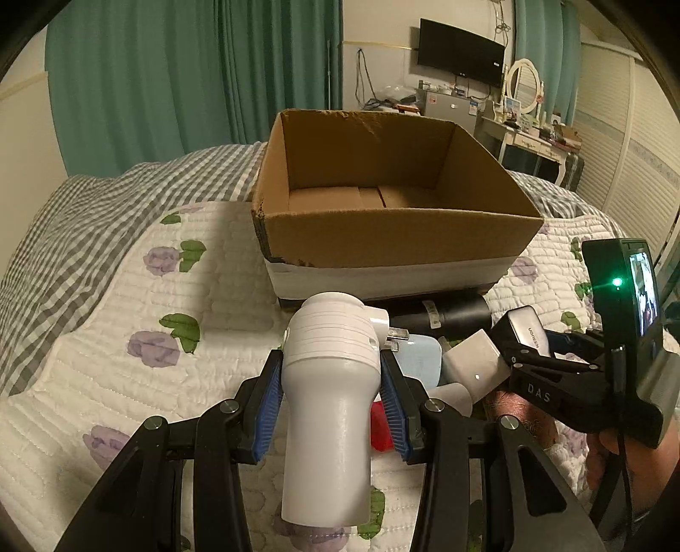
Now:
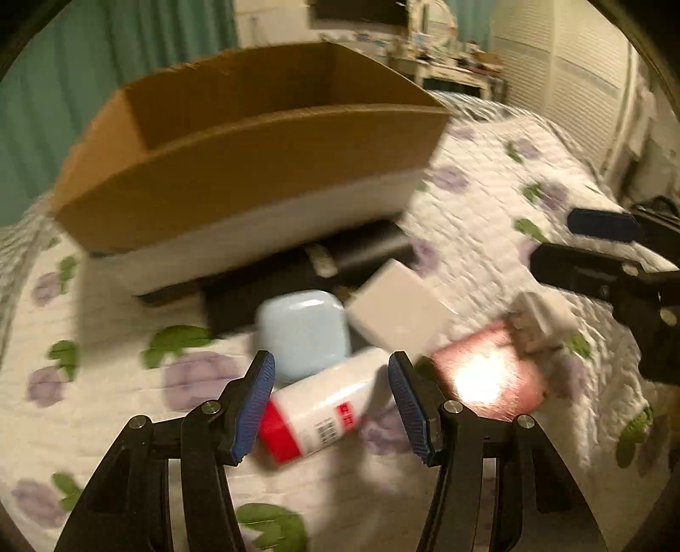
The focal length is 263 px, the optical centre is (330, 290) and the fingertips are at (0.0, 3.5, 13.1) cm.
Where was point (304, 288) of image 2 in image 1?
[423, 332]
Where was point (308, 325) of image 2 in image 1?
[420, 359]
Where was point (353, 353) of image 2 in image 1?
[441, 384]
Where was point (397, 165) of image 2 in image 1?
[496, 255]
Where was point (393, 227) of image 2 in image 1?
[482, 301]
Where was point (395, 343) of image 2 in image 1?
[472, 384]
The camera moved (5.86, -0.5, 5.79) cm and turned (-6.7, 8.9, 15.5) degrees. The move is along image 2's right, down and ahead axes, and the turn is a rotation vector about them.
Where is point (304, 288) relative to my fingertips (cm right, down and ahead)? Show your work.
In image 1: (423, 332)
Lens distortion: too large to triangulate
Depth by eye ~ 15.6 cm
Right of the camera = (x - centre x) * depth / focal length = (304 - 330) * 15.6 / 263 = -1.5 cm
Down from the camera = (y - centre y) * depth / focal length = (288 - 290) * 15.6 / 263 = -0.1 cm
From the fingertips = (right, down, depth) - fingertips = (-1.5, -0.1, 15.6) - (0.0, 3.5, 13.1) = (-1.5, -3.6, 2.5) cm
Between the fingers? no
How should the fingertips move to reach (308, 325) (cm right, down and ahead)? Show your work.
In image 1: (420, 359)
Lens distortion: too large to triangulate
Depth by eye ~ 14.0 cm
Right of the camera = (x - centre x) * depth / focal length = (308 - 330) * 14.0 / 263 = -1.2 cm
Down from the camera = (y - centre y) * depth / focal length = (325 - 290) * 14.0 / 263 = 1.9 cm
From the fingertips = (right, down, depth) - fingertips = (-1.2, 1.9, 14.0) - (0.0, 3.5, 13.1) = (-1.2, -1.6, 0.9) cm
Between the fingers? maybe
